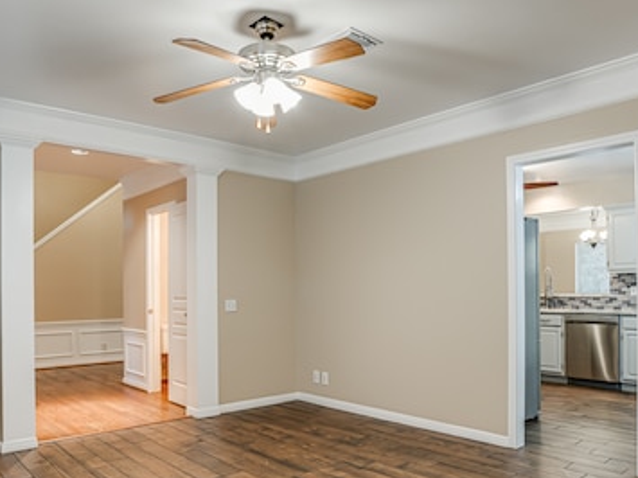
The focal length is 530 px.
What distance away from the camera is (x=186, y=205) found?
563 cm

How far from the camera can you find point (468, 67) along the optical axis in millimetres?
3637

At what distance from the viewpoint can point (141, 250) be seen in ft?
22.0

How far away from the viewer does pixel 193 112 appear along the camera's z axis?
14.7ft

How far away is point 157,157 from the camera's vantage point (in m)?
5.01

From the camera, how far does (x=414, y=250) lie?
4.83 metres

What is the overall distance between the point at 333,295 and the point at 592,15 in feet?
11.1

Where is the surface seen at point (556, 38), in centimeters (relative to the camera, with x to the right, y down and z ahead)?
(138, -115, 325)

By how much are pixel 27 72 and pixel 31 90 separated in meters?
0.36

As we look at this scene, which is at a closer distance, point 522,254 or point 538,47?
point 538,47

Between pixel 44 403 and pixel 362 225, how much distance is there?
4.09 metres

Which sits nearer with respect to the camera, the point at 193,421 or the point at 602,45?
the point at 602,45

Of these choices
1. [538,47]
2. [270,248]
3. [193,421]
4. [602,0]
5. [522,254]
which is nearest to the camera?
[602,0]

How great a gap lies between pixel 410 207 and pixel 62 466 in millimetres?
3507

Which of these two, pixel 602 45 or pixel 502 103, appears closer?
pixel 602 45

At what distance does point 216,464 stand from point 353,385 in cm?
192

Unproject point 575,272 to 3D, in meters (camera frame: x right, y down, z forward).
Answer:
(3.64, 0.49, 7.53)

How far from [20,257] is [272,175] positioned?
2.66 meters

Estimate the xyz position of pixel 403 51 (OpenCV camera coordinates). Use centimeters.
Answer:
(51, -113, 339)

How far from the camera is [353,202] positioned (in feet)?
17.8

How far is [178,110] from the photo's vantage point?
4.42 m

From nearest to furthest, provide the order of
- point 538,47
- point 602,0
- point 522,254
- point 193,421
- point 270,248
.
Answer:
point 602,0, point 538,47, point 522,254, point 193,421, point 270,248

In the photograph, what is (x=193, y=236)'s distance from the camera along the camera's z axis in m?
5.26
